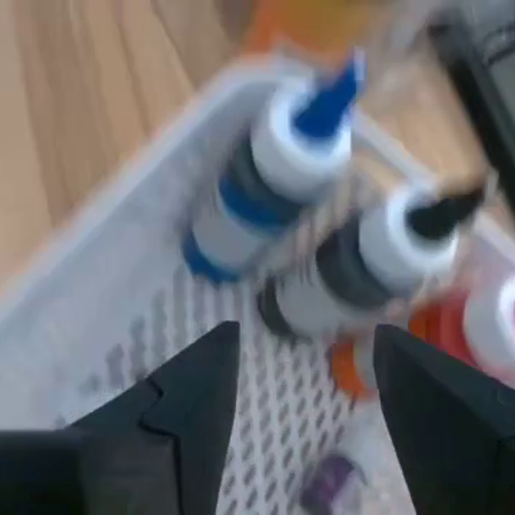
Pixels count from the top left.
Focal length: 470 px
What distance lies between the white label at (315,312) and the tips of the gripper?
Options: 0.11 meters | 0.07 meters | 0.04 meters
-> 0.07 meters
